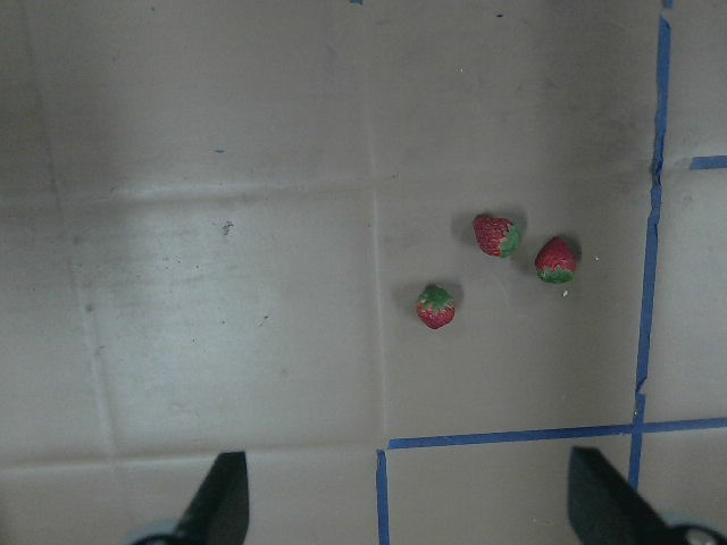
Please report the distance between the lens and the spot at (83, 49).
about 393 mm
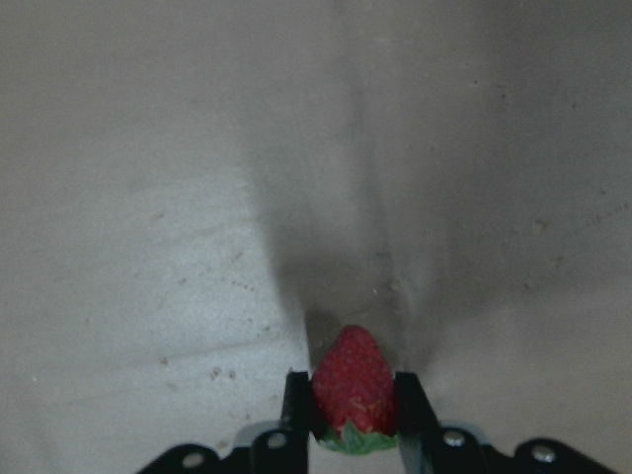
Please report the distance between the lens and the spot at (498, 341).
about 160 mm
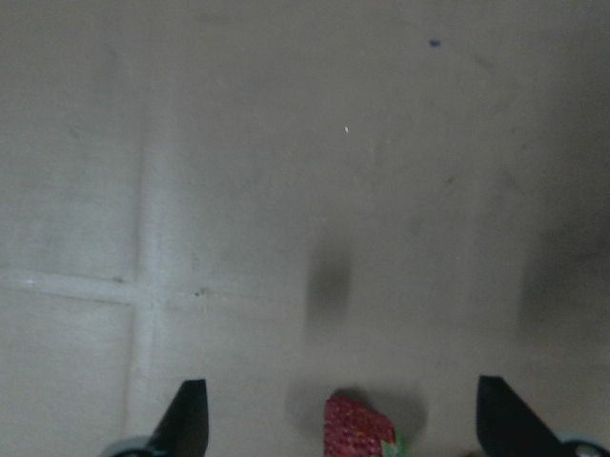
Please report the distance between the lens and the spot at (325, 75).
about 174 mm
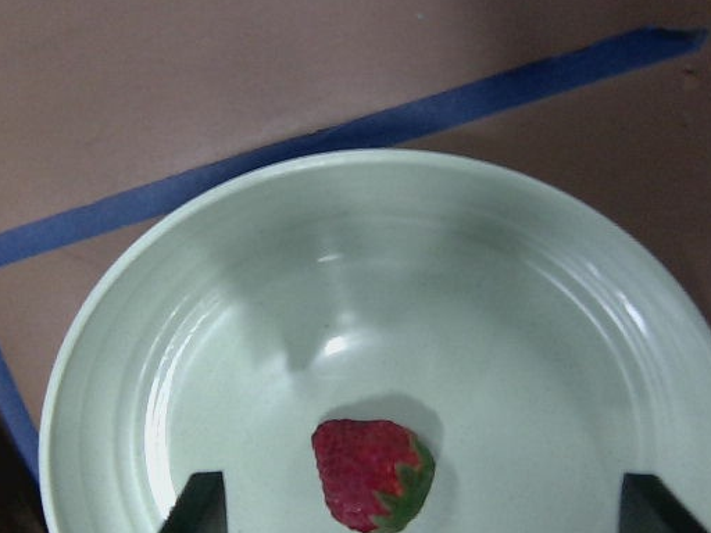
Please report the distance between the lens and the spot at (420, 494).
about 195 mm
